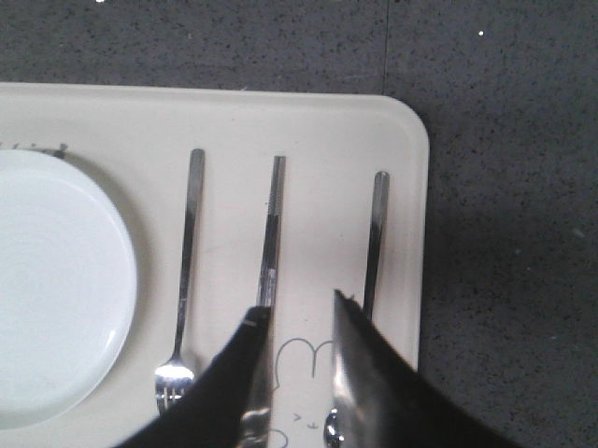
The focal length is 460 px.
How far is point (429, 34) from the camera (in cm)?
30.8
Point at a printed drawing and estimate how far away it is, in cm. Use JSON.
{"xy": [302, 363], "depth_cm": 29.3}
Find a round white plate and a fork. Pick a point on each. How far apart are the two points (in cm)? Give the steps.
Round white plate: pixel (67, 260), depth ≈ 31.2 cm
Fork: pixel (173, 375), depth ≈ 29.9 cm
Offset in the image plane ≈ 10.4 cm
Depth offset = 31.2 - 29.9 = 1.3 cm
Distance = √(offset in the image plane² + depth offset²) = √(10.4² + 1.3²) = 10.5 cm
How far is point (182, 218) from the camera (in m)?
0.31
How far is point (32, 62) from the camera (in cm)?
33.4
